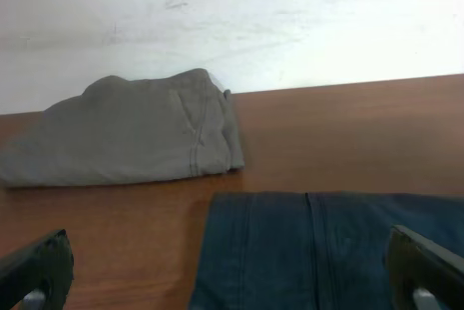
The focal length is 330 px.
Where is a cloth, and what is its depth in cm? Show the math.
Location: (144, 130)
Endpoints: (13, 138), (236, 120)
Apparent span = sqrt((236 - 13)^2 + (138 - 120)^2) = 224 px
True span ≈ 31.2 cm
Depth = focal length * true span / apparent span = 330 * 31.2 / 224 = 46.0 cm
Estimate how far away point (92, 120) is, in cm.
48.7
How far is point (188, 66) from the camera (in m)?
0.603
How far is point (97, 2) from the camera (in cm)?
54.2
